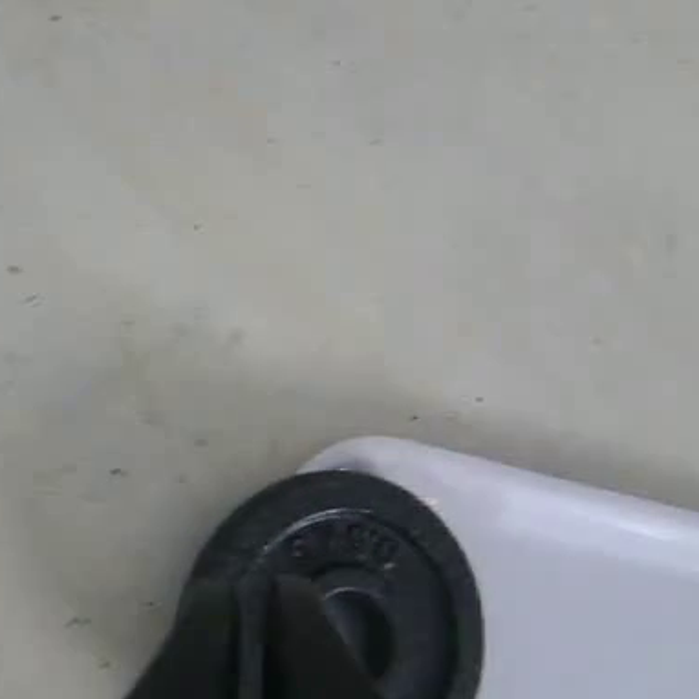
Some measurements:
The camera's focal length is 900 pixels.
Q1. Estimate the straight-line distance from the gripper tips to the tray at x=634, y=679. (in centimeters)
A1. 21.4 cm

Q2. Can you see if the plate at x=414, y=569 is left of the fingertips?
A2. Nope

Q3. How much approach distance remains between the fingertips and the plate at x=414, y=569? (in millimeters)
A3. 120 mm

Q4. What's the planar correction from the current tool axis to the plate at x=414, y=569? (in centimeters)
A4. 4.4 cm to the right and 6.2 cm down

